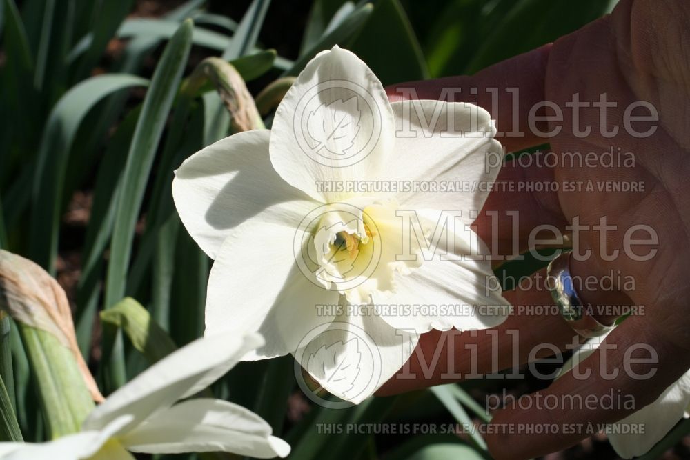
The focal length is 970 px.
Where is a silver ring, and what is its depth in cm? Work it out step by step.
Location: (571, 299)
Endpoints: (550, 261), (592, 336)
Span in the image = √((592 - 550)² + (336 - 261)²) = 86 px
True span ≈ 2.3 cm
Distance = focal length · true span / span in the image = 970 · 2.3 / 86 = 25.9 cm
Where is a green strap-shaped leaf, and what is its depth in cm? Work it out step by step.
Location: (139, 179)
Endpoints: (112, 389), (183, 22)
Span in the image = √((183 - 112)² + (389 - 22)²) = 374 px
True span ≈ 11.2 cm
Distance = focal length · true span / span in the image = 970 · 11.2 / 374 = 29.0 cm
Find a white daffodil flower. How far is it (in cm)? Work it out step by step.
Location: (346, 225)
Endpoints: (211, 333), (487, 112)
Span in the image = √((487 - 211)² + (333 - 112)²) = 354 px
True span ≈ 8.8 cm
Distance = focal length · true span / span in the image = 970 · 8.8 / 354 = 24.1 cm
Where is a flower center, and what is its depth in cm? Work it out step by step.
Location: (361, 250)
Endpoints: (348, 301), (377, 201)
Span in the image = √((377 - 348)² + (301 - 201)²) = 104 px
True span ≈ 2.6 cm
Distance = focal length · true span / span in the image = 970 · 2.6 / 104 = 24.2 cm
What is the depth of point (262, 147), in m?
0.234
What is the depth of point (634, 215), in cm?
25.0
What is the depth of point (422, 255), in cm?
24.8
